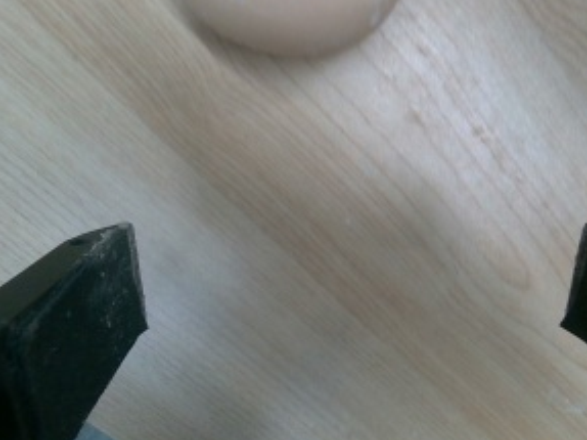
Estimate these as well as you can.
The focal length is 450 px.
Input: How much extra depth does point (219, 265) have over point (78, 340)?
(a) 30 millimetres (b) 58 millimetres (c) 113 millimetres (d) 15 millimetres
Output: (b) 58 millimetres
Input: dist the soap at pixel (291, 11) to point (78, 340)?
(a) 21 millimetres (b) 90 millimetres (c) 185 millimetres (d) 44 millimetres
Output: (b) 90 millimetres
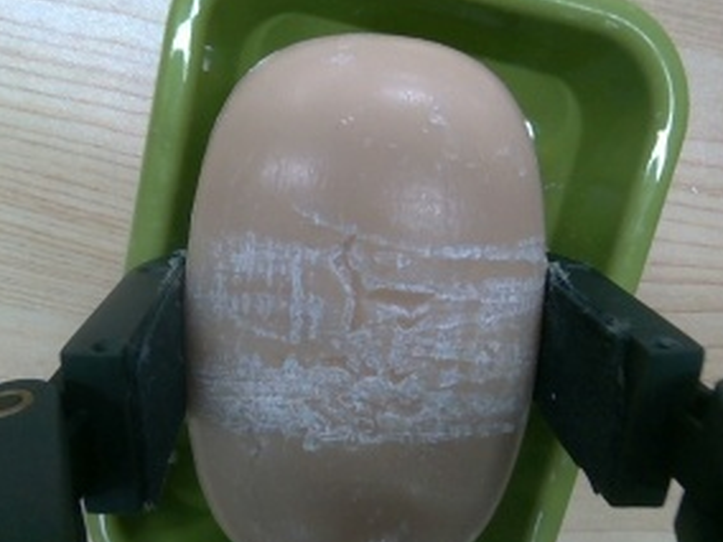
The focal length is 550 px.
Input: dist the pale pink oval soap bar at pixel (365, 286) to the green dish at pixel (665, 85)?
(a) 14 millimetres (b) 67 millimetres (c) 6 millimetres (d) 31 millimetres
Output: (b) 67 millimetres
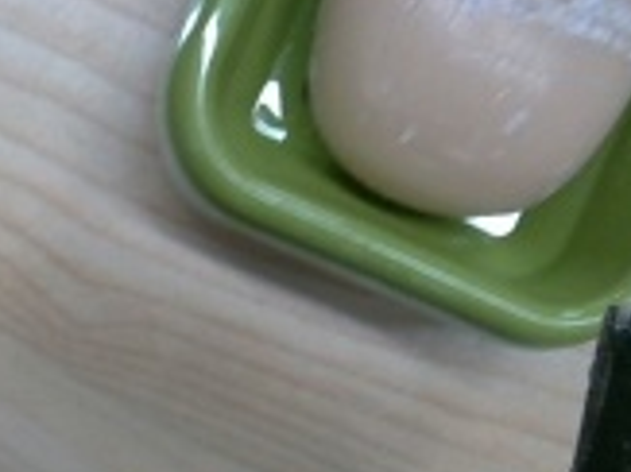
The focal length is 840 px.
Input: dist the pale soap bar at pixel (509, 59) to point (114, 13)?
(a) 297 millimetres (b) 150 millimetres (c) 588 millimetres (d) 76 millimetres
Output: (d) 76 millimetres
